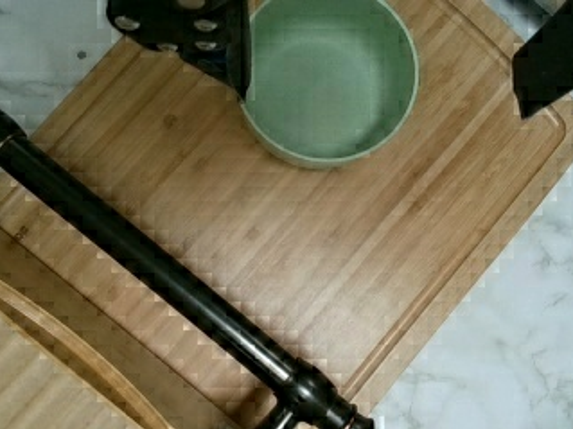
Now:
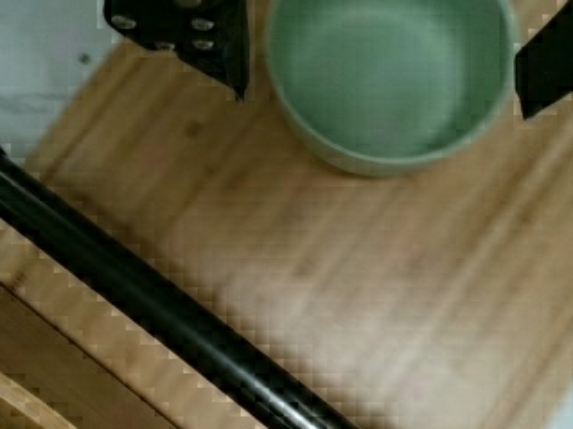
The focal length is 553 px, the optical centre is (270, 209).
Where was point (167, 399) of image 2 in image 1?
[138, 325]
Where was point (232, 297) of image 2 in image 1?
[193, 252]
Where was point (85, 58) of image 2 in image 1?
[82, 54]
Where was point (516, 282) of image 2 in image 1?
[406, 252]
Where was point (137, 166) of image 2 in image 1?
[123, 147]
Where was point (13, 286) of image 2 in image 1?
[17, 235]
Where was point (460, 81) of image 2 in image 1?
[377, 98]
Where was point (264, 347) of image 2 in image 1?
[220, 290]
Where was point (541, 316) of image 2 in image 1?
[422, 278]
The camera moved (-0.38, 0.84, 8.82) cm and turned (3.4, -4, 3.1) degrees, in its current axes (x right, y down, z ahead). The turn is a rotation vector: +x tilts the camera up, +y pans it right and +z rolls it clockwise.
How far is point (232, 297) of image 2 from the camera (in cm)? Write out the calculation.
Same point in image 1: (193, 252)
Lens distortion: small
Without the rotation = (193, 252) rotated by (-3.4, 4, -3.1) degrees = (235, 288)
Parallax in y = 288 - 297 = -9 px, too small to triangulate
Estimated depth ≈ 29.1 cm
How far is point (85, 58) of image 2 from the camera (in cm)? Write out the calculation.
Same point in image 1: (82, 54)
Lens distortion: small
Without the rotation = (82, 54) rotated by (-3.4, 4, -3.1) degrees = (120, 101)
Parallax in y = 101 - 58 = 43 px
Pixels from centre = 101 - 209 = -108 px
Depth = (focal length * move down - pixels from centre * move ahead) / parallax = (553 * 0.84 - (-108) * 8.82) / 43 = (464.52 - (-952.56)) / 43 = 1417.08 / 43 = 33.0 cm
